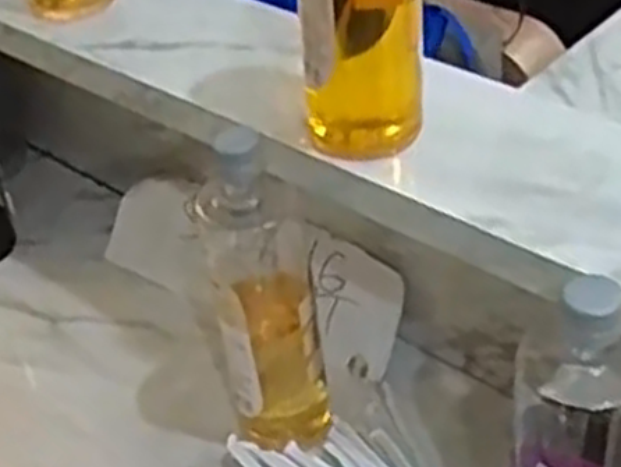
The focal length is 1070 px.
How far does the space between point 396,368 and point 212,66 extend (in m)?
0.283

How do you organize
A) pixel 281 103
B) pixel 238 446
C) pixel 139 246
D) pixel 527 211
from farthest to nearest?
pixel 139 246 > pixel 238 446 > pixel 281 103 > pixel 527 211

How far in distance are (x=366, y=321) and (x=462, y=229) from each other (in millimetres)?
271

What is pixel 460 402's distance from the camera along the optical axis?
83.4 centimetres

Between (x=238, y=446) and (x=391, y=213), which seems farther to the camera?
(x=238, y=446)

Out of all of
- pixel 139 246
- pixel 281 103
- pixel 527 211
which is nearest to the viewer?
pixel 527 211

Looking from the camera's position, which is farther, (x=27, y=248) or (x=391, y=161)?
(x=27, y=248)

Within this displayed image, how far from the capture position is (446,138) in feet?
2.153

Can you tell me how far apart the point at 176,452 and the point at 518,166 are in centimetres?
36.6

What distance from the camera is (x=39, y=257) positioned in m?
0.980

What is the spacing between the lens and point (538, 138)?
64.6 cm

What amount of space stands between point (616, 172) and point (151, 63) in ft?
1.105

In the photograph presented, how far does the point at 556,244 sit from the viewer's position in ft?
1.885

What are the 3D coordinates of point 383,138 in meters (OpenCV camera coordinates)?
(0.044, -0.057, 0.651)

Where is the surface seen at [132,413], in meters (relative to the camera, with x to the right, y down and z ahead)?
(-0.141, 0.143, 0.841)

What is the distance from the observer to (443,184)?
630 mm

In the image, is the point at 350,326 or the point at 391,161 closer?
the point at 391,161

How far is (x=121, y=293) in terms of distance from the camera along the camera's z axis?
0.982 meters

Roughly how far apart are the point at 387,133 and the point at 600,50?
78.3cm

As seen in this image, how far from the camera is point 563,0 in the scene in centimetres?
176.5

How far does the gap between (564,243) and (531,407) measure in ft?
0.348

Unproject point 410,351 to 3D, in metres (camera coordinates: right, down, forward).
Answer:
(0.081, 0.096, 0.872)

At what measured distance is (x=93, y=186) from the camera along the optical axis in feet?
3.649
